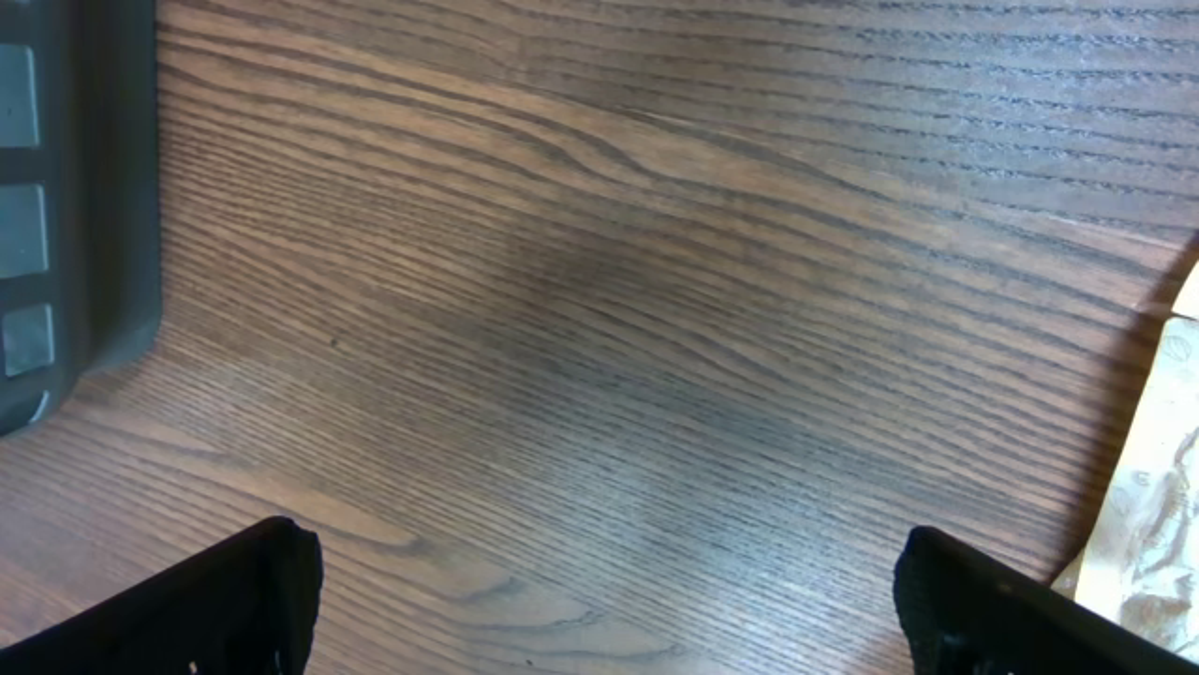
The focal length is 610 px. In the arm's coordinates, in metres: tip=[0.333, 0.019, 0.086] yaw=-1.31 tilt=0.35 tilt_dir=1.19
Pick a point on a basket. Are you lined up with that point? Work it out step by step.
Basket: pixel (55, 188)
Where the gripper would land: (685, 378)
Offset right in the image ≈ -0.182 m
Offset up in the image ≈ 0.053 m
Image right, in the arm's axes = (cos(yaw), sin(yaw)) = (cos(-1.31), sin(-1.31)) = (0.258, -0.966)
Image up, in the arm's axes = (-sin(yaw), cos(yaw)) = (0.966, 0.258)
Move = offset right × image right + offset up × image up = -0.182 × (0.258, -0.966) + 0.053 × (0.966, 0.258) = (0.004, 0.189) m
Target = tip + move = (0.333, 0.019) + (0.004, 0.189) = (0.337, 0.208) m
Length of the move = √(0.004² + 0.189²) = 0.189 m
Lined up (within 0.02 m)? 0.189 ≥ 0.02, so no
